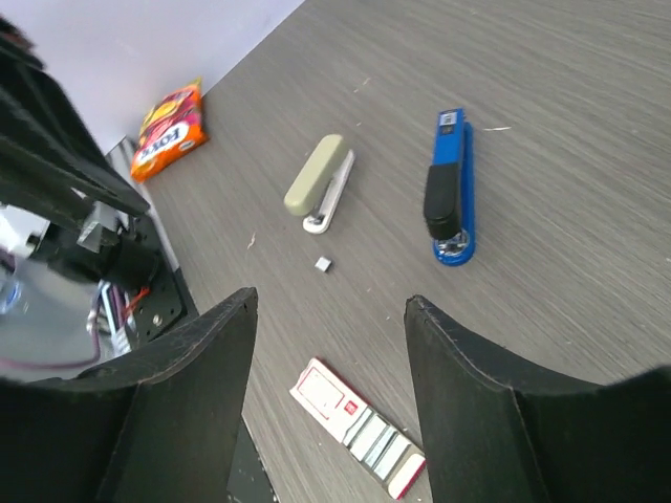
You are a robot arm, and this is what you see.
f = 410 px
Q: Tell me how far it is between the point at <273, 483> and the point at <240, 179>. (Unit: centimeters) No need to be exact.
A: 36 centimeters
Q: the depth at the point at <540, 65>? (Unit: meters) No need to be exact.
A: 0.41 meters
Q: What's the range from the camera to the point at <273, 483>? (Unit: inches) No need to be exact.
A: 14 inches
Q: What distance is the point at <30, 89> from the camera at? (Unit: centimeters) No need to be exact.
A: 18 centimeters
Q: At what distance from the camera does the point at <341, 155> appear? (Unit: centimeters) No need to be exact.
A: 44 centimeters
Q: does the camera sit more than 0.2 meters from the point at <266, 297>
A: Yes
